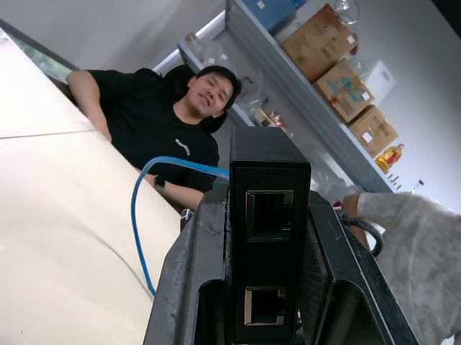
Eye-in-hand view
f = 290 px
Width across the box seen at (322, 41), please. Give it in meters.
around 0.27m
